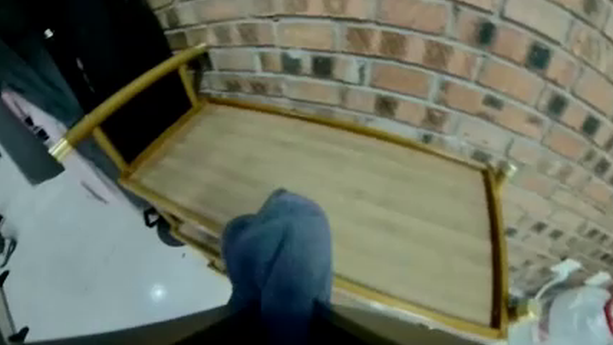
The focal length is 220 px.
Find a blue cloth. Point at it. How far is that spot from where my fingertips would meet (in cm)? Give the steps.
Where the fingertips would meet: pixel (271, 302), depth ≈ 10.7 cm
Blue cloth: pixel (276, 252), depth ≈ 10.5 cm
Ahead = object depth - fingertip depth = 10.5 - 10.7 = -0.2 cm
Right of the fingertips ≈ 0.3 cm
Down from the fingertips ≈ -2.8 cm
Straight-line distance = sqrt(ahead^2 + right^2 + down^2) = sqrt((-0.2)^2 + 0.3^2 + (-2.8)^2) = 2.8 cm
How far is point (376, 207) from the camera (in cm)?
29.5
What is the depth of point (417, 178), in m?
0.318
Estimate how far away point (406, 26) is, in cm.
26.3
